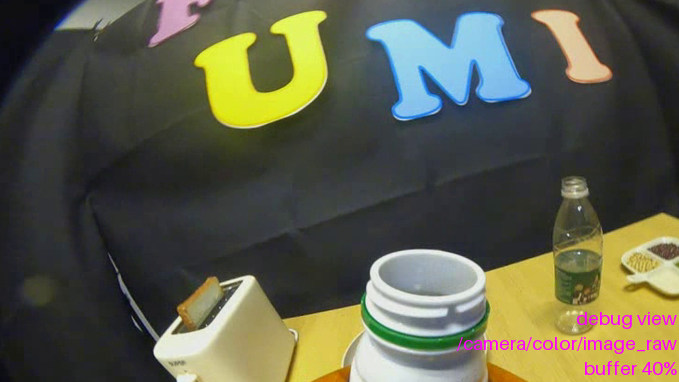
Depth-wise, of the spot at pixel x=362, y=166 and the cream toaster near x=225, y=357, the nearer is the cream toaster near x=225, y=357.
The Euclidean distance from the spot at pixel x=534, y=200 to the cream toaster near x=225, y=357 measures 729 mm.
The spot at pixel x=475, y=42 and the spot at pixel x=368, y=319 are 763 mm apart.
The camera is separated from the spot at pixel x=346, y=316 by 552 mm.
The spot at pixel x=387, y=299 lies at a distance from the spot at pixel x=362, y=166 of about 566 mm.
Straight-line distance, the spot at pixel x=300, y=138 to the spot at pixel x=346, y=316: 423 mm.
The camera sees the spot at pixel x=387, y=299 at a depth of 83 mm.
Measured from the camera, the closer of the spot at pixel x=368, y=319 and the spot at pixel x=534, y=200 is the spot at pixel x=368, y=319.
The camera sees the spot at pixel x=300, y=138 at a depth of 637 mm.
